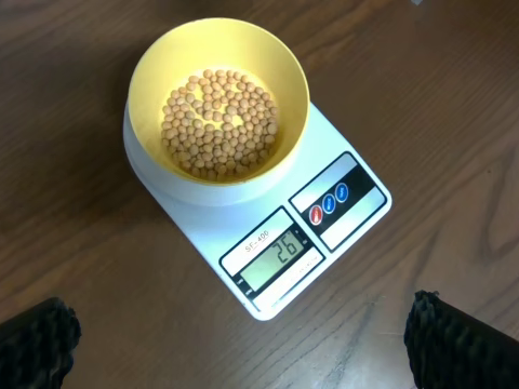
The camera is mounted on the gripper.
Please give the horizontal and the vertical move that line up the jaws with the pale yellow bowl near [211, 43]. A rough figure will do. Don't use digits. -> left: two centimetres and up: six centimetres
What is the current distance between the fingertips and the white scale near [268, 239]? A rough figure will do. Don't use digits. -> eighteen centimetres
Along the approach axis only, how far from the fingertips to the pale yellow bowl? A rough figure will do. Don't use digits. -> twenty-one centimetres
